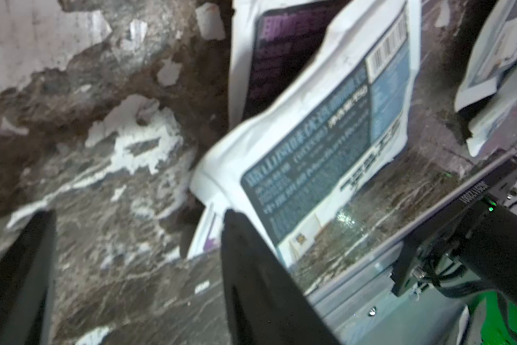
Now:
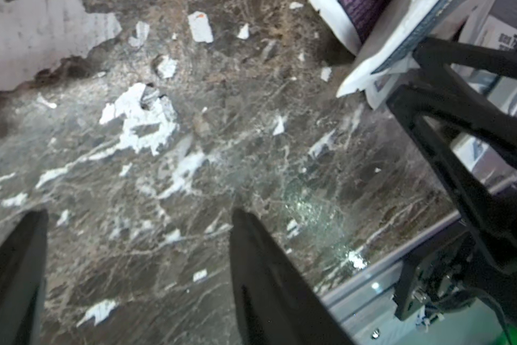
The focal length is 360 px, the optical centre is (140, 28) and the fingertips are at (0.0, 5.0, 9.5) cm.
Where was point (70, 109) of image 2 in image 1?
[46, 133]
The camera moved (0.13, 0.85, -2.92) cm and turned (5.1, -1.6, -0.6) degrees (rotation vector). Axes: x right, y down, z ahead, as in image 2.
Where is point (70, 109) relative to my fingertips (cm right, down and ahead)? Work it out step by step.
In image 1: (46, 133)
Lens distortion: small
Without the rotation = (46, 133) rotated by (-5.1, 1.6, 0.6) degrees = (53, 167)
Disparity in y = 167 - 109 = 58 px
Pixels from centre = 167 - 28 = 139 px
Depth = (focal length * move down - pixels from centre * move ahead) / disparity = (360 * 0.85 - 139 * (-2.92)) / 58 = (306 - (-405.88)) / 58 = 711.88 / 58 = 12.3 cm
Right of the camera ≈ -2.4 cm
Down from the camera ≈ 2.6 cm
Offset = (right, down, depth) - fingertips = (-2.4, 2.6, 12.3) - (0.0, 5.0, 9.5) = (-2.4, -2.4, 2.8) cm
Between the fingers? no
